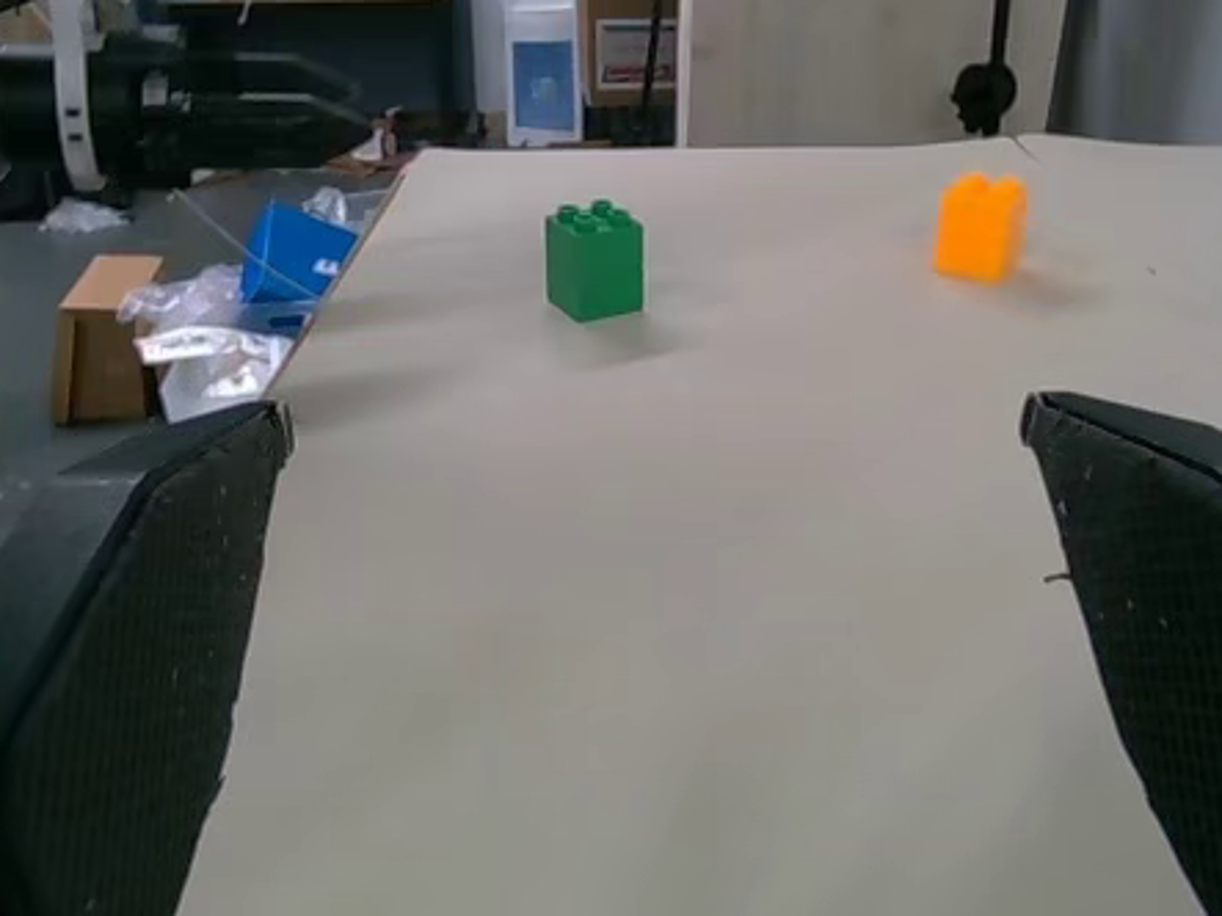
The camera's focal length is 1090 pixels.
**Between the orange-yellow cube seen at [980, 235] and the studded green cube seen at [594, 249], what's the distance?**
193 mm

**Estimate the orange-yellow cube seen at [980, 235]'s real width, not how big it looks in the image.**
38 mm

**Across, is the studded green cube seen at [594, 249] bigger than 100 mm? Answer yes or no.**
no

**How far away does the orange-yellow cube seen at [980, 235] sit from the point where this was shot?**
520 mm

